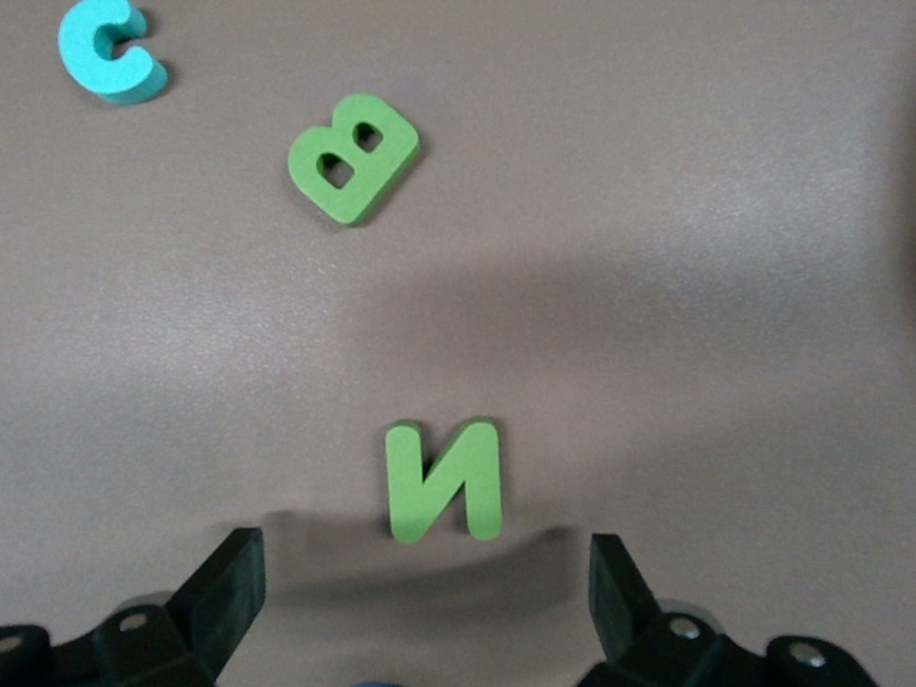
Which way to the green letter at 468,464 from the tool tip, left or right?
Right!
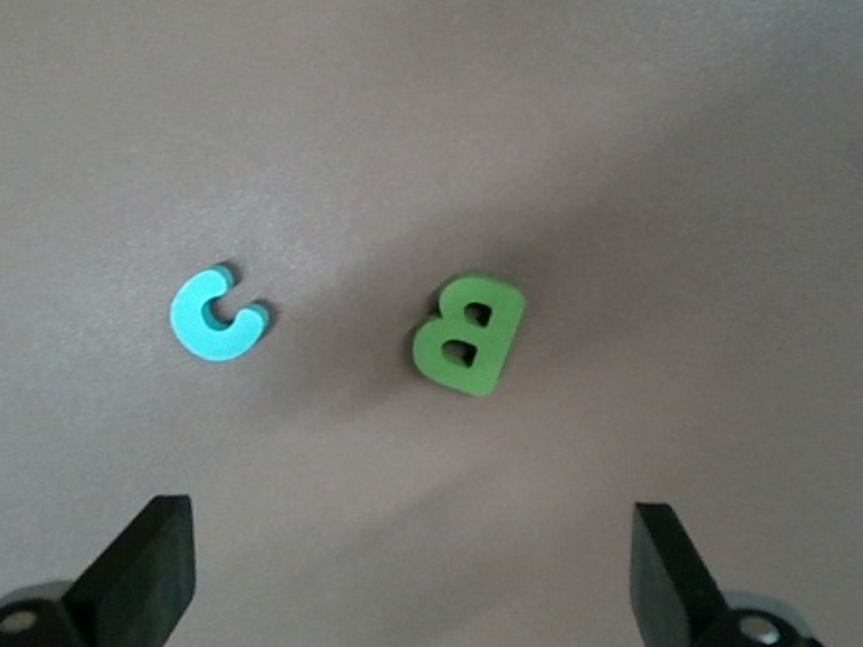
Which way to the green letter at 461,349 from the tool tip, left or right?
Right!
